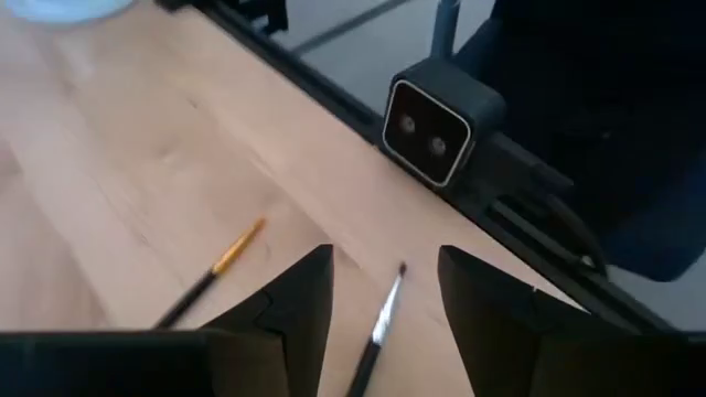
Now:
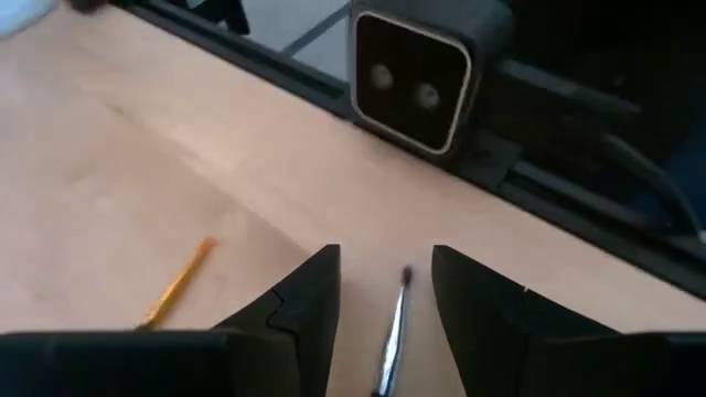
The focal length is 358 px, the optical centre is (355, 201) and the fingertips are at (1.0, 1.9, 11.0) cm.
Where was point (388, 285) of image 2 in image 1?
[387, 272]
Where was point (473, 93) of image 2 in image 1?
[469, 151]
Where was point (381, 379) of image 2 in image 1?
[375, 329]
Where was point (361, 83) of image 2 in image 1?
[391, 124]
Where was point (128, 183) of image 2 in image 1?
[201, 165]
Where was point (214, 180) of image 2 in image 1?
[270, 175]
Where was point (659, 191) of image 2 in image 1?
[585, 242]
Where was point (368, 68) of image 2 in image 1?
[399, 117]
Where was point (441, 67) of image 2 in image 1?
[450, 130]
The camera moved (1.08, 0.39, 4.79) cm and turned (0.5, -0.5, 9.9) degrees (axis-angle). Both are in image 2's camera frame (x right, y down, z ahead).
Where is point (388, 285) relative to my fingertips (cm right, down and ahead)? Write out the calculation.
Match in image 1: (387, 272)
Lens distortion: small, but the shift is too small to rely on once the turn is undone
Depth by eye ≈ 11.6 cm
Right of the camera = (x - centre x) · depth / focal length = (388 - 355) · 11.6 / 358 = 1.1 cm
Down from the camera = (y - centre y) · depth / focal length = (285 - 201) · 11.6 / 358 = 2.7 cm
Offset = (right, down, depth) - fingertips = (1.1, 2.7, 11.6) - (1.0, 1.9, 11.0) = (0.1, 0.8, 0.6) cm
Would closing now pinch that exact spot? yes
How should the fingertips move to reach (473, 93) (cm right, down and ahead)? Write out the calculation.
Match in image 1: (469, 151)
Lens distortion: small
With the camera's turn undone = (469, 151) rotated by (-0.5, 0.5, -9.9) degrees = (462, 135)
Disparity in y = 135 - 93 = 42 px
Pixels from centre = 135 - 201 = -66 px
Depth = (focal length · move down - pixels from centre · move ahead) / disparity = (358 · 0.39 - (-66) · 4.79) / 42 = (139.62 - (-316.14)) / 42 = 455.76 / 42 = 10.9 cm
Right of the camera = (x - centre x) · depth / focal length = (473 - 355) · 10.9 / 358 = 3.6 cm
Down from the camera = (y - centre y) · depth / focal length = (93 - 201) · 10.9 / 358 = -3.3 cm
Offset = (right, down, depth) - fingertips = (3.6, -3.3, 10.9) - (1.0, 1.9, 11.0) = (2.6, -5.2, -0.1) cm
Would closing now pinch that exact spot? no
